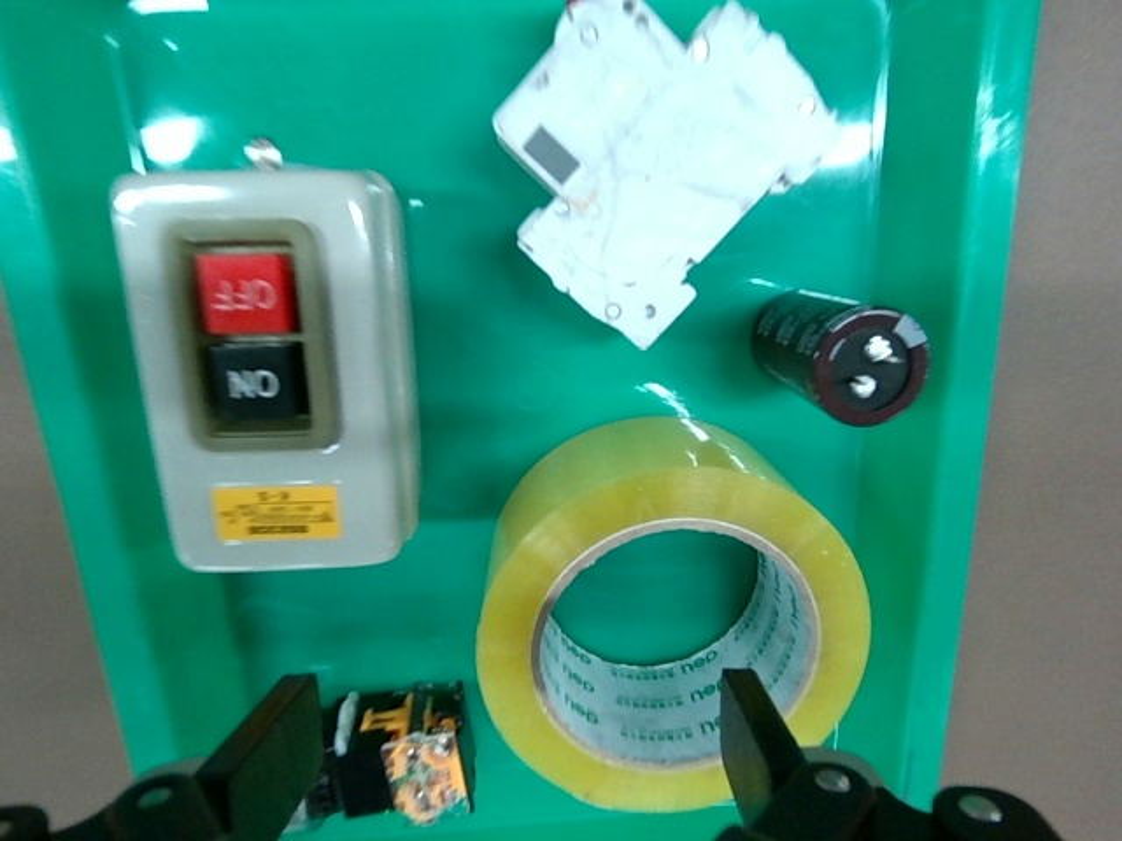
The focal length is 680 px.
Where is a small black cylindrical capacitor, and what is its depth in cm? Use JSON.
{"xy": [842, 356], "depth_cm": 16.6}
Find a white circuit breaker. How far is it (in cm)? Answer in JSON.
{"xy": [658, 149], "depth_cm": 16.4}
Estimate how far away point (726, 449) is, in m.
0.195
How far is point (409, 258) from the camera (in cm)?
20.1
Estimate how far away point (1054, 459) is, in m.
0.232
